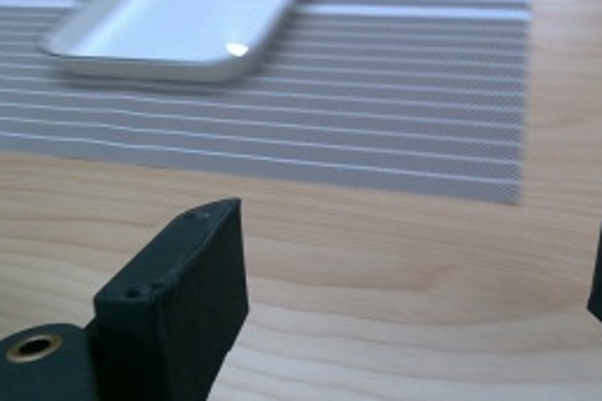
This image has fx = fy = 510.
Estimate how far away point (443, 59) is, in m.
0.29
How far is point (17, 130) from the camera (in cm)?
29.1
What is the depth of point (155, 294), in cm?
6.6
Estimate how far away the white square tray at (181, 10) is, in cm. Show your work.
True size ≈ 15.5 cm
Opposite edges: (60, 22), (290, 10)
Size in pixels = √((290 − 60)² + (22 − 10)²) = 230 px
Depth = focal length × true size / size in pixels = 510 × 15.5 / 230 = 34.4 cm
